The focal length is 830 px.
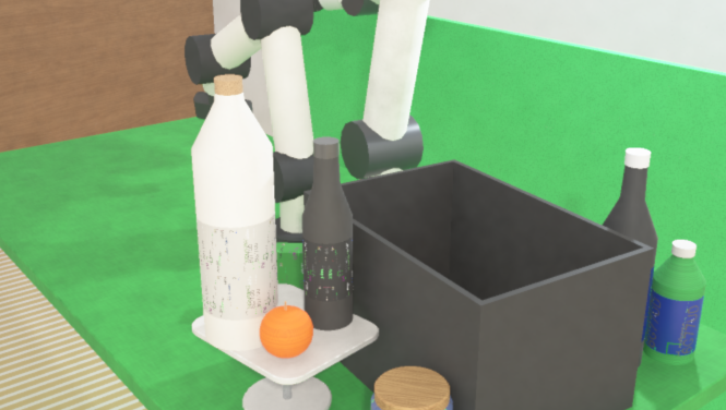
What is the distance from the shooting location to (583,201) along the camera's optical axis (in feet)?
5.520

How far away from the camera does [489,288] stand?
4.083 ft

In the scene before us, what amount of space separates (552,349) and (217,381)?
0.447 m

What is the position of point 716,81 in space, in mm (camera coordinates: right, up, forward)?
(598, 210, 1393)

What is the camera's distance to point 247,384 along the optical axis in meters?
1.100

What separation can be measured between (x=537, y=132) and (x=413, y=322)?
0.883m

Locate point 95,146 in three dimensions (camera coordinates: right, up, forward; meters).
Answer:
(-0.649, 0.142, 2.038)

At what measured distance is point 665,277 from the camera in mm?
1110

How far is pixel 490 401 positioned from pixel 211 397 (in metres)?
0.376

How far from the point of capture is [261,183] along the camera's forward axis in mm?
911

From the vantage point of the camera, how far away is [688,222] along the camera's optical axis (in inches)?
59.11

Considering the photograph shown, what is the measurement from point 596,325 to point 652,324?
0.226m

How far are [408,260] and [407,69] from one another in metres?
0.562

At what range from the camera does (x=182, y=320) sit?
125.7 centimetres

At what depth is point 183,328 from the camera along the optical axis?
4.046 feet

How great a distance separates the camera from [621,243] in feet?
3.281

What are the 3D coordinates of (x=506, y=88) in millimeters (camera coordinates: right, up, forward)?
(307, 250, 1780)

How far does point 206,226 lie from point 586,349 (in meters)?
0.455
